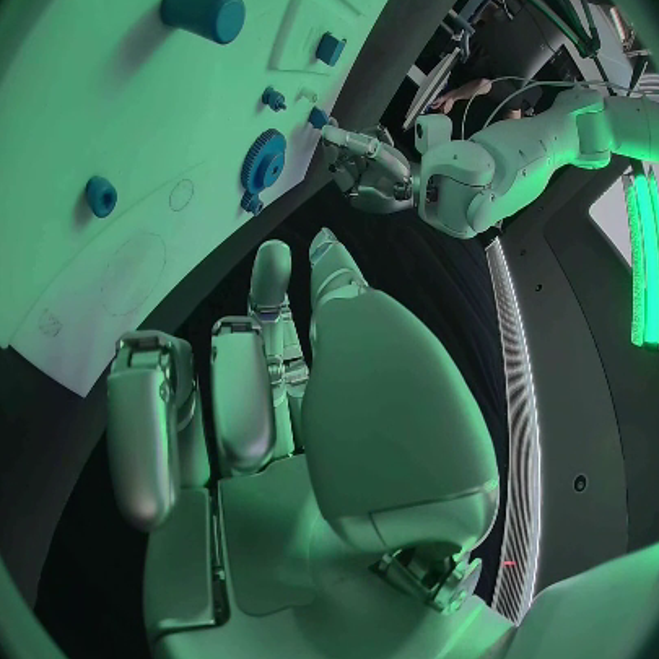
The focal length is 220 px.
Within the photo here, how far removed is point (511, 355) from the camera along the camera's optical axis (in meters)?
1.410

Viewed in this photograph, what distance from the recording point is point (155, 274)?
6.03 inches

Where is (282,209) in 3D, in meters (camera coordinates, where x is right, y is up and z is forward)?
(-0.087, 0.178, 0.377)

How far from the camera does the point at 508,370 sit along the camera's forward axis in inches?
54.06

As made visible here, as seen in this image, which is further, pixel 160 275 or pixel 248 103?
pixel 160 275

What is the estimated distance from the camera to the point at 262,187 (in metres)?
0.214

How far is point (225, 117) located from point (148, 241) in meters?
0.093

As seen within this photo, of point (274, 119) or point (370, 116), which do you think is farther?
point (370, 116)

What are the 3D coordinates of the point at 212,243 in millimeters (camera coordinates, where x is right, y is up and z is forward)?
(-131, 77, 218)

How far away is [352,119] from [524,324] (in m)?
1.991

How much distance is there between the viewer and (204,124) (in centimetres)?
10.9

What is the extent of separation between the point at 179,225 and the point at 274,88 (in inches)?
4.91

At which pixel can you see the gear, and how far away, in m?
[262, 161], 0.188 m

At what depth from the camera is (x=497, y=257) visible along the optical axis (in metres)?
2.052

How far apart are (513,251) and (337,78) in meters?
2.755

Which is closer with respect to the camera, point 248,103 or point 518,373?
point 248,103

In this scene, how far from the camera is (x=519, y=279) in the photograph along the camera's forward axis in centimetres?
170.3

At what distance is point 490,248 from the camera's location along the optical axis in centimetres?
219.7
